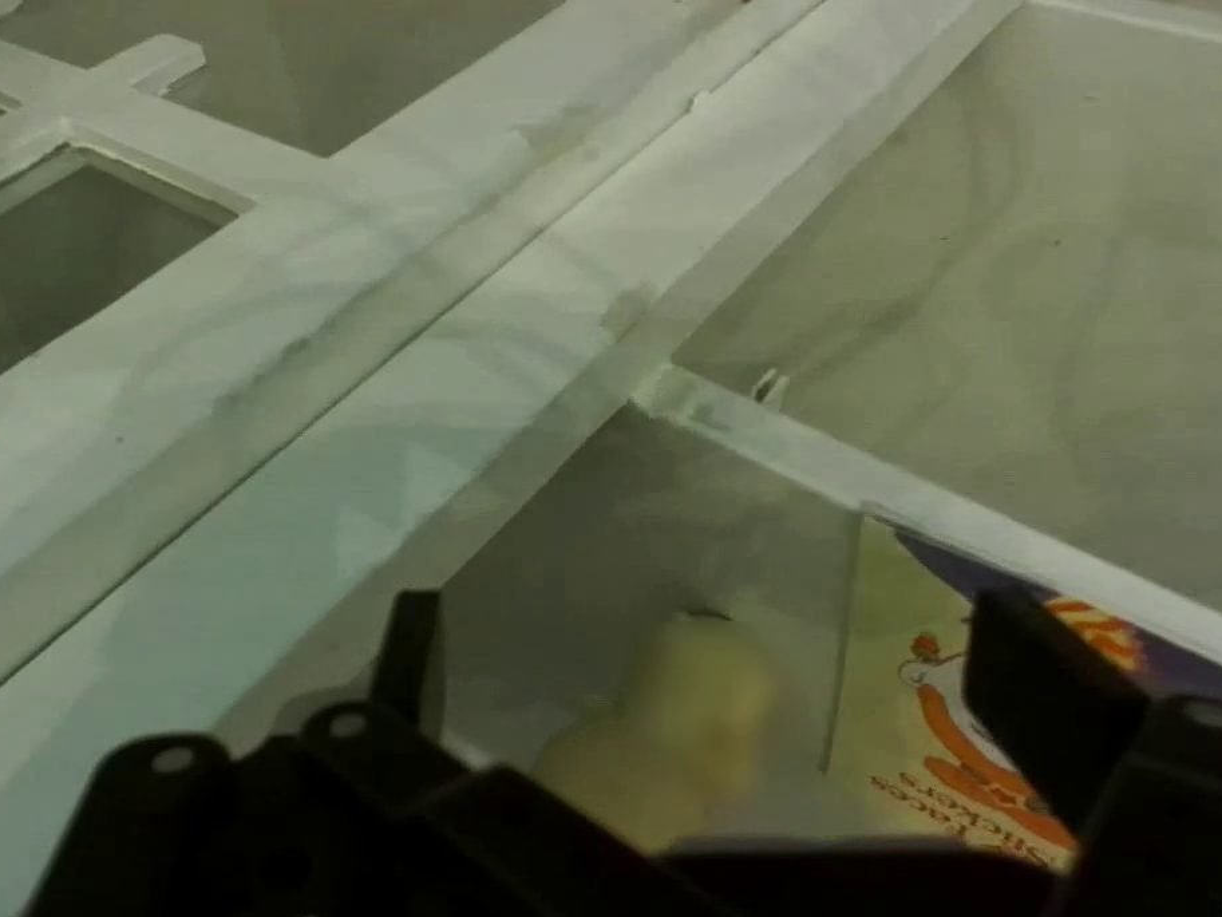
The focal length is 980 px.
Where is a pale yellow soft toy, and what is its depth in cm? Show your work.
Position in the image: (649, 761)
Edge pixels: (627, 689), (739, 798)
Size in the image = √((739 - 627)² + (798 - 689)²) = 156 px
Real size ≈ 4.8 cm
Distance = focal length × real size / size in the image = 980 × 4.8 / 156 = 30.2 cm
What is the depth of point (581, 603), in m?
0.380
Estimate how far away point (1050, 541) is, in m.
0.226
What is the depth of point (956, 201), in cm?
47.3
